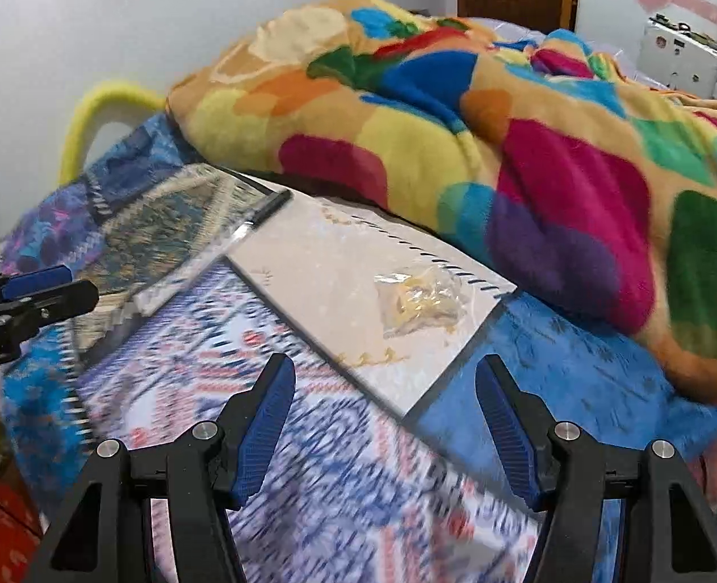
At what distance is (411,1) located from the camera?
64.94 inches

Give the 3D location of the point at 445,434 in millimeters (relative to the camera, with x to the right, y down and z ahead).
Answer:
(44, 74, 167)

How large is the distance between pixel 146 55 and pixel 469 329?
1.307 metres

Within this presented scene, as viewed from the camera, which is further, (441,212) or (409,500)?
(441,212)

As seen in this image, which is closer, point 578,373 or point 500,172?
point 578,373

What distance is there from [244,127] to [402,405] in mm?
360

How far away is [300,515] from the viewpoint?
150 mm

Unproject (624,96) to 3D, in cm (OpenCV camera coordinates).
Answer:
(27.8, -20.3, 24.6)

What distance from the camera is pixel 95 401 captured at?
20.0cm

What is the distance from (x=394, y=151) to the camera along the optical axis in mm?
299

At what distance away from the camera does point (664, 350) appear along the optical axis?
0.592 feet

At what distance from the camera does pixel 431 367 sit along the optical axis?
19.2cm

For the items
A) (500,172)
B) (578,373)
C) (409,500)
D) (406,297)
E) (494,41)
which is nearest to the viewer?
(409,500)

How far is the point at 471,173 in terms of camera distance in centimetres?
26.9

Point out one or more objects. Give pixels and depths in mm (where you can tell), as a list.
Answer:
- patchwork bed sheet [347,467]: 164 mm
- thick multicoloured blanket [506,137]: 254 mm
- crumpled clear plastic wrapper [421,299]

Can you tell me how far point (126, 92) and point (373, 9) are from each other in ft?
2.779

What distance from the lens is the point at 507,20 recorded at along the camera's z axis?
1.717m

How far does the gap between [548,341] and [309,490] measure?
0.159 m
